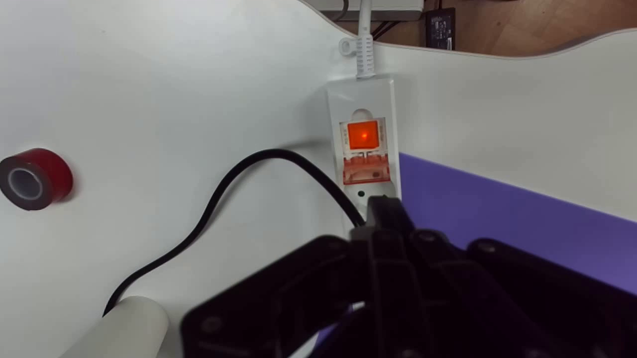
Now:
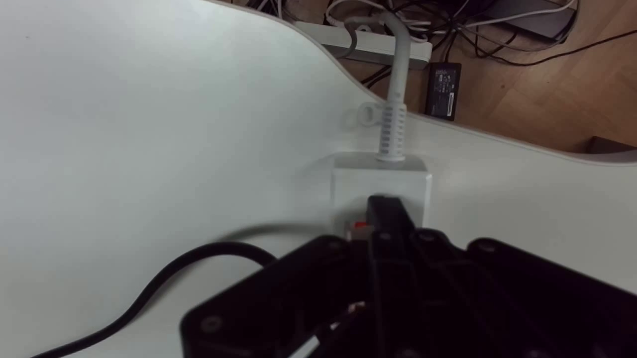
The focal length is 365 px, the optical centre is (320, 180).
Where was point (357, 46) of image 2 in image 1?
[349, 8]
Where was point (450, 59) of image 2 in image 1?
[443, 5]
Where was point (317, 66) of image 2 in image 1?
[305, 18]
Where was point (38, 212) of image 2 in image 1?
[125, 160]
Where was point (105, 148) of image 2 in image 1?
[165, 104]
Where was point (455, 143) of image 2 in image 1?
[415, 60]
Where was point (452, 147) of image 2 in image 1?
[413, 63]
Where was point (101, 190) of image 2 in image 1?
[166, 136]
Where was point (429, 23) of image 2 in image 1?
out of view
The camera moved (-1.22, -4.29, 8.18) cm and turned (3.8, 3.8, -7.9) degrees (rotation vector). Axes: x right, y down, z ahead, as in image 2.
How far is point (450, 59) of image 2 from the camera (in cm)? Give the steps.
In image 1: (443, 5)
Lens distortion: small
Corrected for the turn = (443, 5) rotated by (-3.8, -3.8, 7.9) degrees = (434, 53)
Disparity in x = 434 - 450 = -16 px
Pixels from centre = 434 - 320 = 114 px
Depth = (focal length * move right - pixels from centre * move ahead) / disparity = (365 * (-1.22) - 114 * 8.18) / (-16) = (-445.3 - 932.52) / (-16) = -1377.82 / (-16) = 86.1 cm
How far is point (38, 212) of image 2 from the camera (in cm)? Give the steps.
In image 1: (125, 160)
Lens distortion: small
Corrected for the turn = (125, 160) rotated by (-3.8, -3.8, 7.9) degrees = (97, 155)
Disparity in x = 97 - 38 = 59 px
Pixels from centre = 97 - 320 = -223 px
Depth = (focal length * move right - pixels from centre * move ahead) / disparity = (365 * (-1.22) - (-223) * 8.18) / 59 = (-445.3 - (-1824.14)) / 59 = 1378.84 / 59 = 23.4 cm
